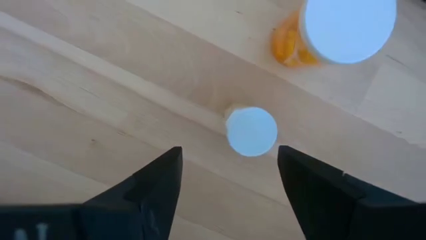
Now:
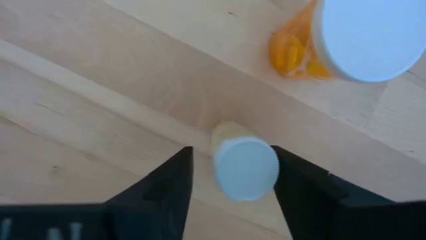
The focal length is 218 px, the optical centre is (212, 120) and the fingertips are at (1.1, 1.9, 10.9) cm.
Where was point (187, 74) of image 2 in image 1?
[202, 64]
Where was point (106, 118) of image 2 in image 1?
[134, 100]
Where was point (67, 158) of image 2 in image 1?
[103, 133]
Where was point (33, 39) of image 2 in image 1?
[78, 35]
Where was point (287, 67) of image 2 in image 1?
[286, 56]
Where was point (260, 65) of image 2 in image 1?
[263, 55]
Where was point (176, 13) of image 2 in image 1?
[193, 12]
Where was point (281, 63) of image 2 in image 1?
[280, 53]
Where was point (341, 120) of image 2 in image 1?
[334, 104]
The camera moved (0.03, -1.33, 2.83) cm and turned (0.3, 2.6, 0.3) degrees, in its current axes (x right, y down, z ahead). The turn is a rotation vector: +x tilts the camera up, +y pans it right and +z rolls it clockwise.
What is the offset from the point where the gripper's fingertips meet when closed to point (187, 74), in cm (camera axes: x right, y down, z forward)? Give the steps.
Match in image 1: (202, 64)
Lens distortion: small
Corrected for the turn = (202, 64) rotated by (-0.3, -2.6, -0.3) degrees = (192, 65)
Disparity in y = 65 − 74 = -9 px, too small to triangulate
Depth by eye ≈ 14.5 cm
Right of the camera = (x − centre x) × depth ÷ focal length = (187 − 212) × 14.5 ÷ 218 = -1.7 cm
Down from the camera = (y − centre y) × depth ÷ focal length = (74 − 120) × 14.5 ÷ 218 = -3.1 cm
From the fingertips = (right, down, depth) − fingertips = (-1.7, -3.1, 14.5) − (1.1, 1.9, 10.9) = (-2.8, -5.0, 3.6) cm
Would closing now pinch that exact spot? no
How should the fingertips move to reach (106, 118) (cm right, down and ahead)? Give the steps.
Match in image 1: (134, 100)
Lens distortion: small
Corrected for the turn = (134, 100) rotated by (-0.3, -2.6, -0.3) degrees = (123, 101)
Disparity in x = 123 − 106 = 17 px
Pixels from centre = 123 − 212 = -89 px
Depth = (focal length × move right − pixels from centre × move ahead) ÷ disparity = (218 × 0.03 − (-89) × 2.83) ÷ 17 = (6.54 − (-251.87)) ÷ 17 = 258.41 ÷ 17 = 15.2 cm
Right of the camera = (x − centre x) × depth ÷ focal length = (106 − 212) × 15.2 ÷ 218 = -7.4 cm
Down from the camera = (y − centre y) × depth ÷ focal length = (118 − 120) × 15.2 ÷ 218 = -0.1 cm
From the fingertips = (right, down, depth) − fingertips = (-7.4, -0.1, 15.2) − (1.1, 1.9, 10.9) = (-8.5, -2.0, 4.3) cm
Would closing now pinch that exact spot? no
